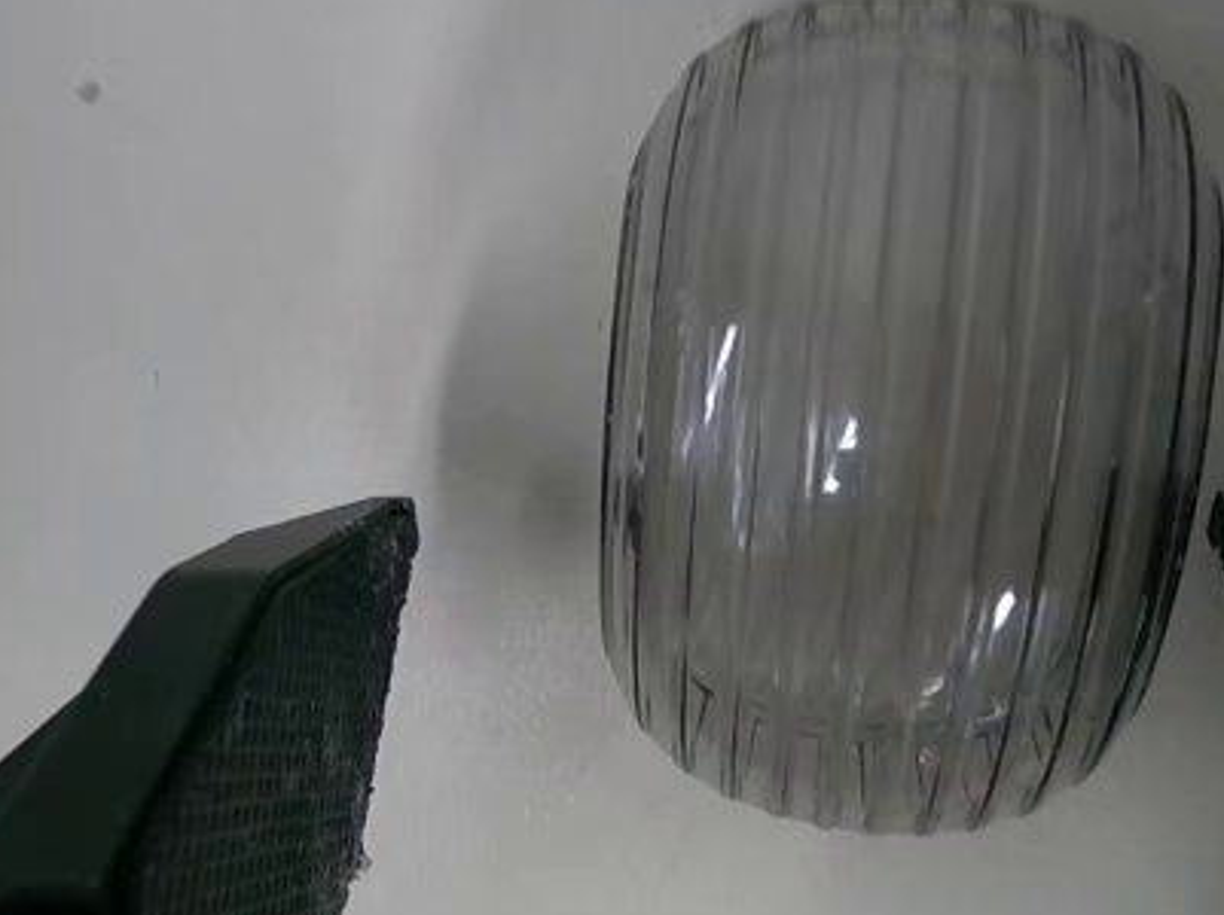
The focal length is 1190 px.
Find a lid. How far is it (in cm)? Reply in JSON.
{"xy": [905, 330], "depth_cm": 7.8}
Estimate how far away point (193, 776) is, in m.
0.061
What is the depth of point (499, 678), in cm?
11.0
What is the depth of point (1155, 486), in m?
0.083
